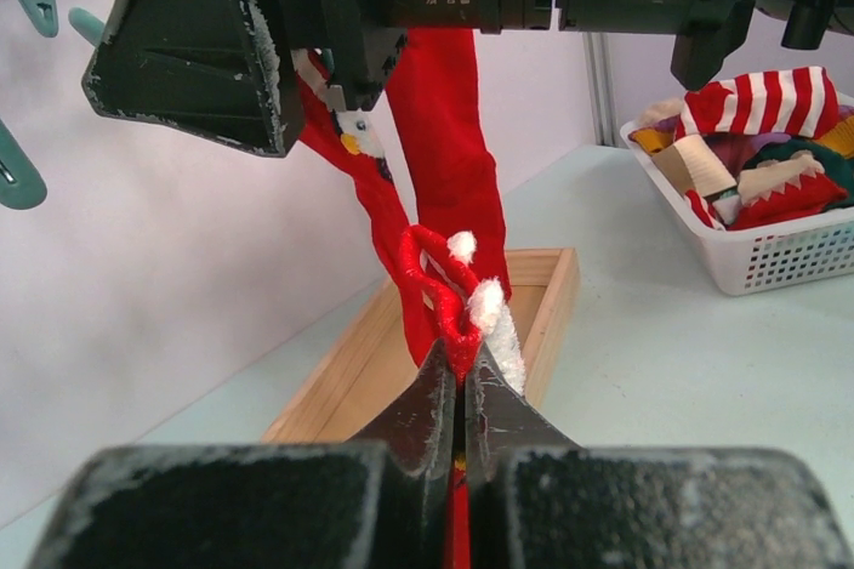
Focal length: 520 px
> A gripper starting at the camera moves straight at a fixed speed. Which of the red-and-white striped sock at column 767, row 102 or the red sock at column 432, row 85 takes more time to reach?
the red-and-white striped sock
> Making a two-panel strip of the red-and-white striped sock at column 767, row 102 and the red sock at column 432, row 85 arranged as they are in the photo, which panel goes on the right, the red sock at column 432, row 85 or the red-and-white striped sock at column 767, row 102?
the red-and-white striped sock
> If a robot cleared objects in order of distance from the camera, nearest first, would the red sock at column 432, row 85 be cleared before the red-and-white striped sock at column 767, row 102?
yes
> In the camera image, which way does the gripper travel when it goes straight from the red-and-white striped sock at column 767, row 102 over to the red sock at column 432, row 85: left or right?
left
